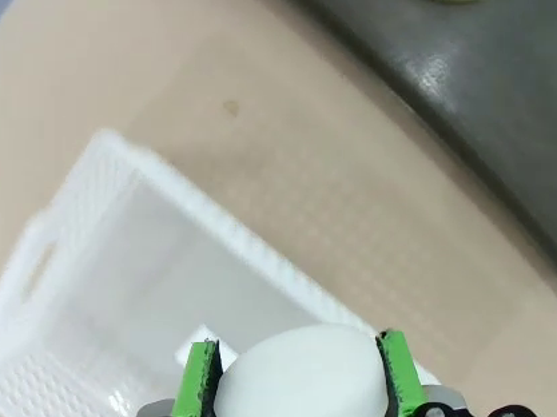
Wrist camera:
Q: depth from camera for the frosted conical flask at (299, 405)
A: 12.1 cm, roughly.
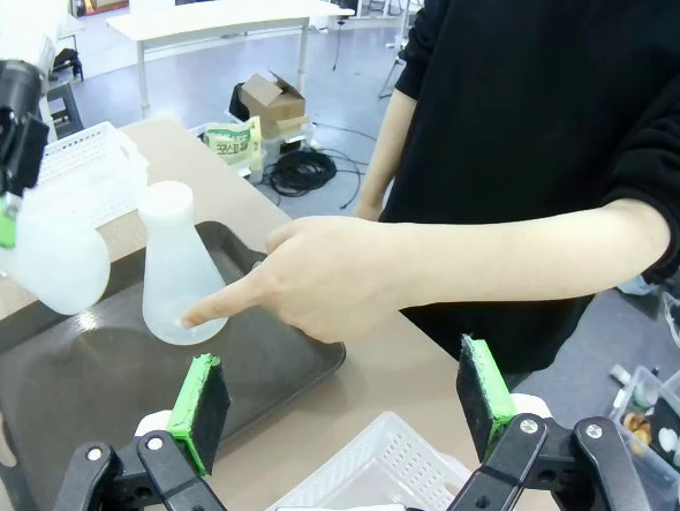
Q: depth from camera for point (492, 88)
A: 39.2 cm, roughly.
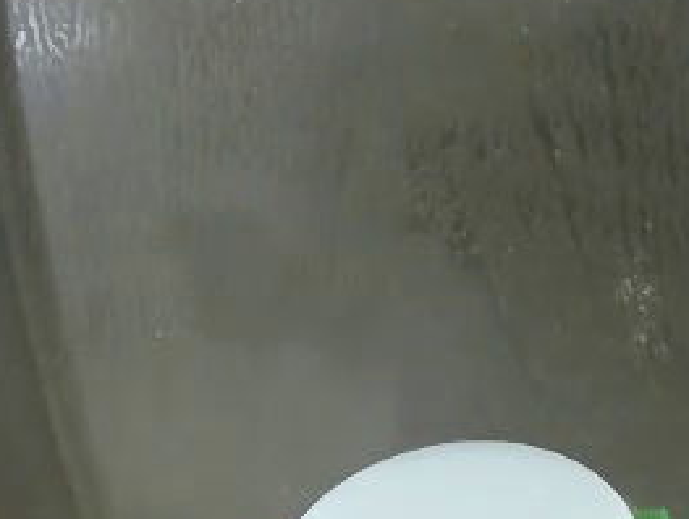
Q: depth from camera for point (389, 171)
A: 20.1 cm, roughly.
